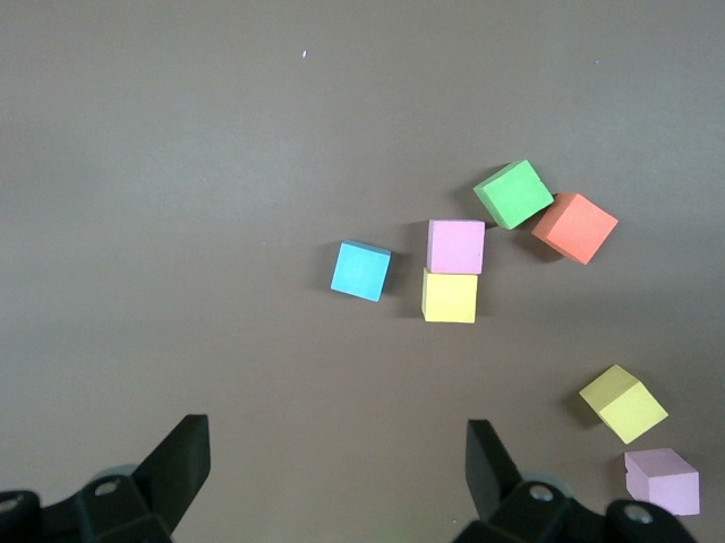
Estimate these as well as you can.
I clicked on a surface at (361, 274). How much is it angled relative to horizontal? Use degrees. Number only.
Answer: 1
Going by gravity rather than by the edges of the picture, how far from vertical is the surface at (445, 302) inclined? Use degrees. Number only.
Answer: 89
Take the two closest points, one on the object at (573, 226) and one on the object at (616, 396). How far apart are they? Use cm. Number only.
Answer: 16.2
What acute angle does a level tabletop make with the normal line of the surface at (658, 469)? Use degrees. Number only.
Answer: 0
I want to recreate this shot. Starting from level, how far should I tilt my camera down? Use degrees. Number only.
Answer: 80
